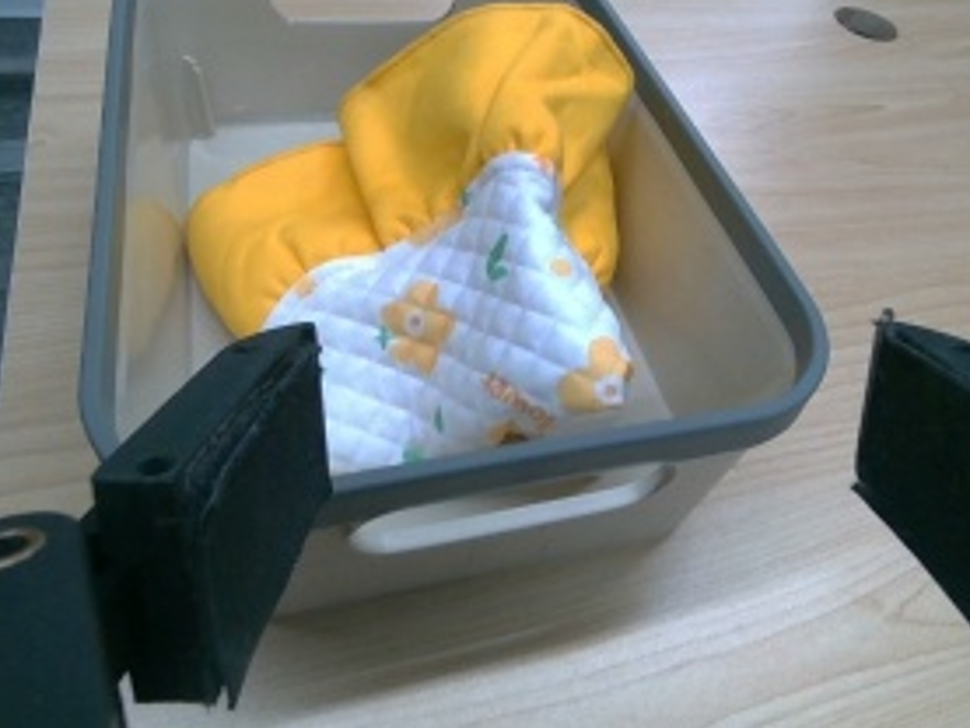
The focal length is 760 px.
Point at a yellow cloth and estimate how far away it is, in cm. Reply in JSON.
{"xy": [513, 82], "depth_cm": 25.5}
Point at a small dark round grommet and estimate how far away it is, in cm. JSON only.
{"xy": [863, 19], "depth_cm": 57.3}
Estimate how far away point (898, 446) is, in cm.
9.2
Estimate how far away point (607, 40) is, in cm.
28.3
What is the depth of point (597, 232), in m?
0.291
